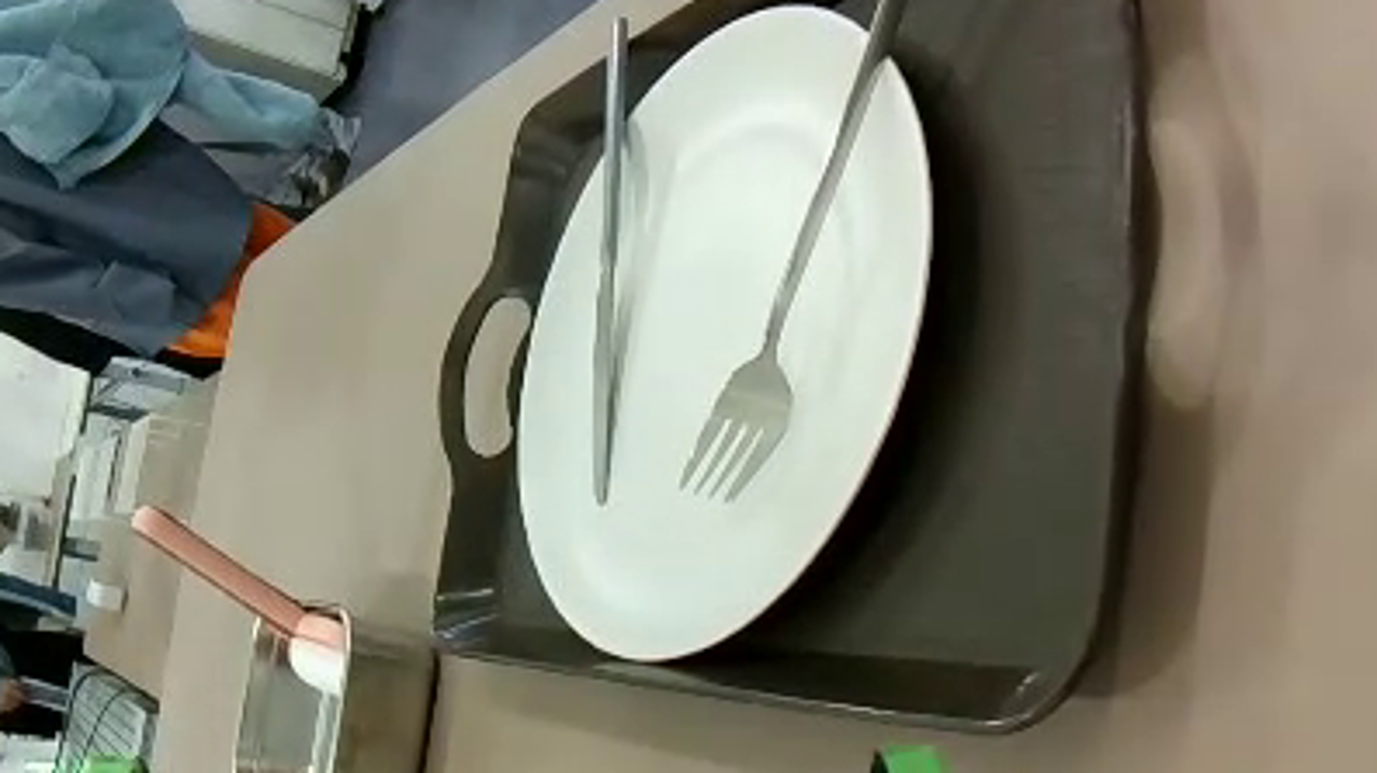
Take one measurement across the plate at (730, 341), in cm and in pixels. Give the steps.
Physical size ≈ 25.4 cm
Edges: (624, 656), (826, 11)
Size in pixels = √((826 - 624)² + (656 - 11)²) = 676 px
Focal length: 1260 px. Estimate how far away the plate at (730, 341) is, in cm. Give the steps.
Distance = focal length · physical size / size in pixels = 1260 · 25.4 / 676 = 47.3 cm
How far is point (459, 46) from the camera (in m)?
3.410
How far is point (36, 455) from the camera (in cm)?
421.5
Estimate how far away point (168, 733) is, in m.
1.172
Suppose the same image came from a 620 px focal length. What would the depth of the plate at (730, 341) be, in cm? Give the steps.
Distance = focal length · physical size / size in pixels = 620 · 25.4 / 676 = 23.3 cm
